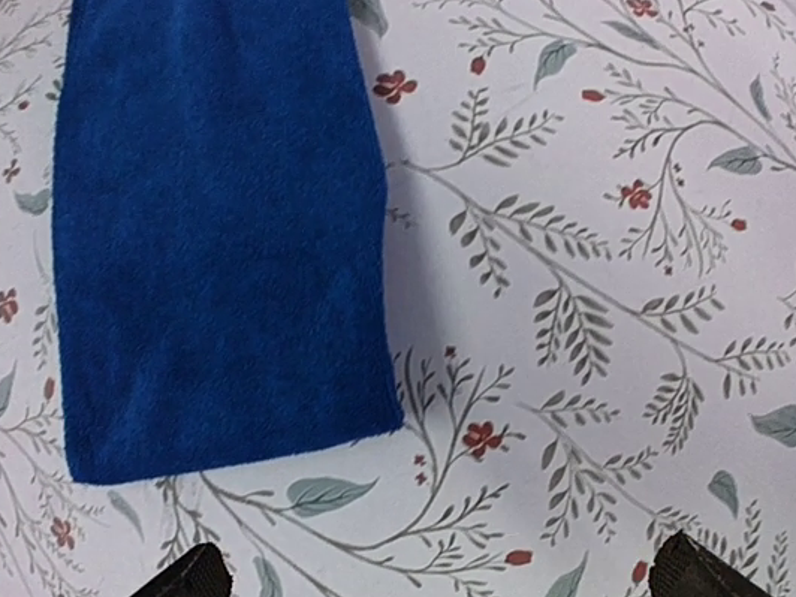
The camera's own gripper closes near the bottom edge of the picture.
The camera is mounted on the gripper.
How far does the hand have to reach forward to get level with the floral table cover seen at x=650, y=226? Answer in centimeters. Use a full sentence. In the gripper's forward direction, the gap from the tips to the floral table cover measures 12.4 centimetres.
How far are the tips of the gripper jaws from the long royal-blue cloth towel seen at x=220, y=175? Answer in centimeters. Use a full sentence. From the fingertips, the distance to the long royal-blue cloth towel comes to 15.8 centimetres.
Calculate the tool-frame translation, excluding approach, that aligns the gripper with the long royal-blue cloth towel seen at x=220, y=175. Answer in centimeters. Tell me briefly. You'd move 8.2 centimetres left and 5.9 centimetres up.
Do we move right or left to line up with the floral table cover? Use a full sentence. With respect to the fingers, the floral table cover is located on the right.
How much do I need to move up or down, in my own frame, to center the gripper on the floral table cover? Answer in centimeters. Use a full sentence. Measured in the wrist cam image, the floral table cover's vertical distance from the end effector's aim line is 3.8 centimetres up.
